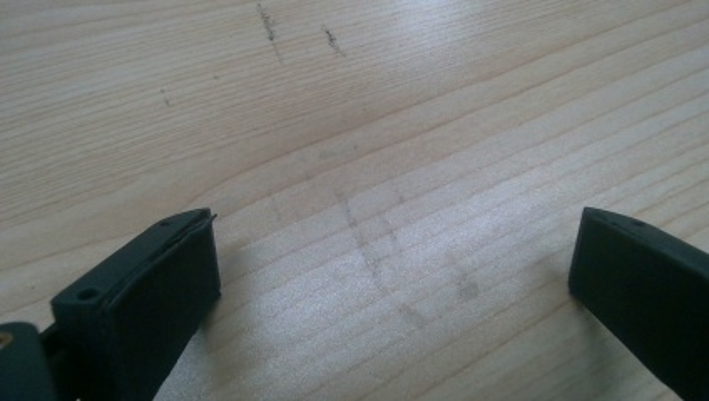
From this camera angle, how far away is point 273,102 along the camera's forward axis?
0.408ft

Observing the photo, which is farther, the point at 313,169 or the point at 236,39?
the point at 236,39

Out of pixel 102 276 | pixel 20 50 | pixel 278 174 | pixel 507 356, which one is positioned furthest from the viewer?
pixel 20 50

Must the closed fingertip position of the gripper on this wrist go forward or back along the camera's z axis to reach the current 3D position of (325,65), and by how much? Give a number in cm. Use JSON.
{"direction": "forward", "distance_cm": 1.8}

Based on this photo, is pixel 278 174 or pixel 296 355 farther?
pixel 278 174

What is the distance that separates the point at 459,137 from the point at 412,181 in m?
0.02

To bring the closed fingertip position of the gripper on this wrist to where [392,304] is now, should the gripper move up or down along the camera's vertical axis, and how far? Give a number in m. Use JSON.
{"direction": "down", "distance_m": 0.020}

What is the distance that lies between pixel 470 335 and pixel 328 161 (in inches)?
2.50

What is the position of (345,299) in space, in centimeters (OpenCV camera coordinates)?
(-0.3, 2.6, 9.5)

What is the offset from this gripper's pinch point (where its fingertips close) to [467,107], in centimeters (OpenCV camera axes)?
(2.8, -3.9, 0.9)

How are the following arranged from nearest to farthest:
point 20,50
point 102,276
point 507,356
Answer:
point 102,276 < point 507,356 < point 20,50

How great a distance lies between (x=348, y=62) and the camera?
0.13 meters

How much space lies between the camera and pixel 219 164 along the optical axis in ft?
0.37

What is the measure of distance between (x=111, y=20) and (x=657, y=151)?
204 mm

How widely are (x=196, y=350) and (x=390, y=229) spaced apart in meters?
0.06

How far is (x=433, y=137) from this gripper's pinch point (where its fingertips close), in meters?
0.03

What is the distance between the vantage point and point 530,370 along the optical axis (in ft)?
0.29

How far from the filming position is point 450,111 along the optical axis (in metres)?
0.12

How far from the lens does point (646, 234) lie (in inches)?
2.69

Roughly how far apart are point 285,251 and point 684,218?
4.55 inches

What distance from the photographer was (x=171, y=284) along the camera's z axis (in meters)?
0.07

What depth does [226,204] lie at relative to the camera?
0.352 feet

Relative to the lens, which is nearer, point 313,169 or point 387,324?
point 387,324

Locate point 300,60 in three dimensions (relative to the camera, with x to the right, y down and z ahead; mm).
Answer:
(-20, -51, 133)

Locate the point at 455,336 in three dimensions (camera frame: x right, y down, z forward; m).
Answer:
(0.025, 0.034, 0.091)

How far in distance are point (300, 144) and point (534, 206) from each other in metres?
0.07

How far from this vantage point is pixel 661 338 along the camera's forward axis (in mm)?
64
